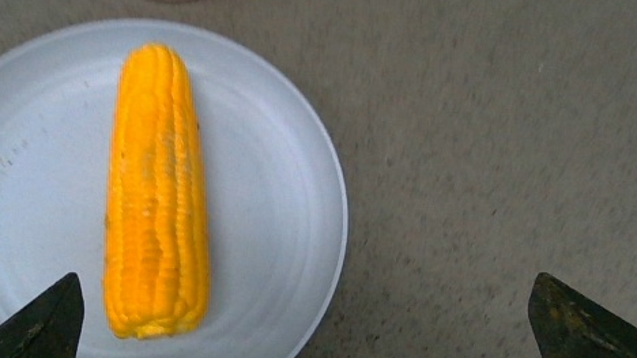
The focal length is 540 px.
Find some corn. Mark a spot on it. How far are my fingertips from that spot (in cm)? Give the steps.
Where the fingertips would meet: pixel (293, 287), depth ≈ 10.0 cm
Corn: pixel (155, 281), depth ≈ 23.5 cm
Forward = object depth − fingertip depth = 23.5 − 10.0 = 13.5 cm
Right of the fingertips ≈ -4.9 cm
Down from the fingertips ≈ 2.8 cm
Straight-line distance = √(forward² + right² + down²) = √(13.5² + (-4.9)² + 2.8²) = 14.6 cm
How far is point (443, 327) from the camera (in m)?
0.29
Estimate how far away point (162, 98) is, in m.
0.28
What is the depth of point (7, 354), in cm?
7.6
